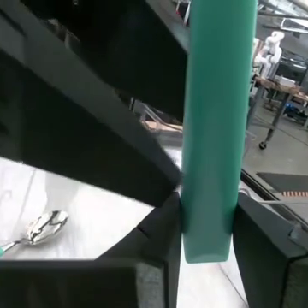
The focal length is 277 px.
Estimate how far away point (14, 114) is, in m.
0.05
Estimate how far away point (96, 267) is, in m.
0.03
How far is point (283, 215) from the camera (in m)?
0.58
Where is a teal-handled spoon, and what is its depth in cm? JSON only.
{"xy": [219, 102], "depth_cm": 8.2}
